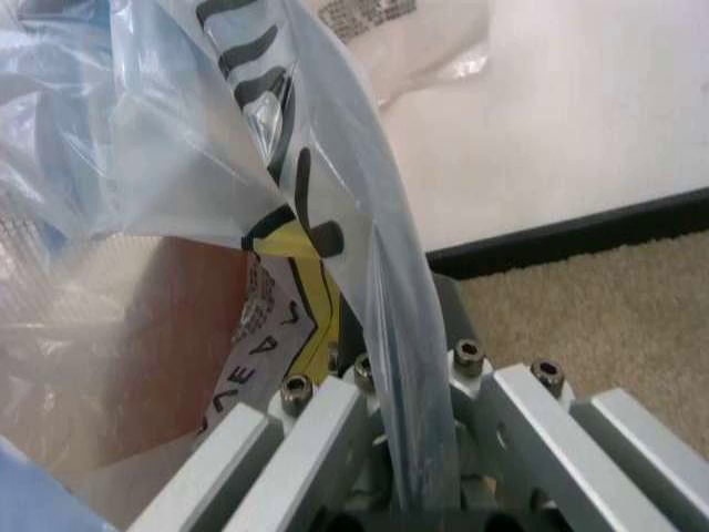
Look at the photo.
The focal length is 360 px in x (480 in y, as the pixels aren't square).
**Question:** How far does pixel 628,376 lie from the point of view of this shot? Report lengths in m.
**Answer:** Estimated at 0.380 m.

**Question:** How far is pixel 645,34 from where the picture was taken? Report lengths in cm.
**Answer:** Approximately 31.8 cm.

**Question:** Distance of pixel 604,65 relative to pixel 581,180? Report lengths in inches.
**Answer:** My estimate is 4.0 in.

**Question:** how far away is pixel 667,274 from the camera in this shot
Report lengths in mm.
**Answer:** Somewhere near 415 mm.

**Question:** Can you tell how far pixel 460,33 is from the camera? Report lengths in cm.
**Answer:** I'd estimate 33.1 cm.

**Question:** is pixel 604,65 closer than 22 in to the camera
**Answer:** Yes

